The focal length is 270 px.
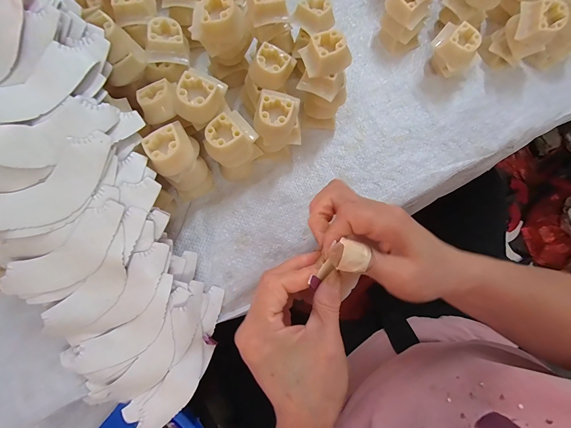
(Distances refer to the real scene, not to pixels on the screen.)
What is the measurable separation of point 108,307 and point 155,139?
0.501 feet

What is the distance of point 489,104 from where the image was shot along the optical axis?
313 millimetres

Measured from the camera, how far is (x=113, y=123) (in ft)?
0.731

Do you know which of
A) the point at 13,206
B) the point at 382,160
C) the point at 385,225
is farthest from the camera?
the point at 382,160

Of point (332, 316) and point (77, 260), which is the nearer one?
point (332, 316)

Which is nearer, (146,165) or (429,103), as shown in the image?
(146,165)

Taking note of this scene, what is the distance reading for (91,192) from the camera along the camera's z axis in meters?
0.219

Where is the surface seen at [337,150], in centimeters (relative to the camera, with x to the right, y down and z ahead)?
(5.8, -7.1, 30.6)

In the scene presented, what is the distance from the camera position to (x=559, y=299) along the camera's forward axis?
0.218 m

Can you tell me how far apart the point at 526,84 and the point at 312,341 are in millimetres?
383

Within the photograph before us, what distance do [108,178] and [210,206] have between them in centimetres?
9.7

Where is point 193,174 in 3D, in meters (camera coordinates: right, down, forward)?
(-0.088, -0.037, 0.257)

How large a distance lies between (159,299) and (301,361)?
0.481ft

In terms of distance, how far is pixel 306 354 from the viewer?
0.170m

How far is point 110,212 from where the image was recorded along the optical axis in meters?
0.222

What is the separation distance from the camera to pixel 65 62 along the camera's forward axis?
21.0 cm

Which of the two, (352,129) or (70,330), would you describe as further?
(352,129)

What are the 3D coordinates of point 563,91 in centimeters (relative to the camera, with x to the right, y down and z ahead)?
(32.6, -14.3, 31.7)

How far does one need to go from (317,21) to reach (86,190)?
0.875 ft

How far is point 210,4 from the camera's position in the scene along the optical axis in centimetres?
23.9

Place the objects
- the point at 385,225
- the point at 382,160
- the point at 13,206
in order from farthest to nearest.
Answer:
the point at 382,160, the point at 13,206, the point at 385,225

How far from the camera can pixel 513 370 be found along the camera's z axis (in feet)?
0.695

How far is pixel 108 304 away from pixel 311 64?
28.2 cm
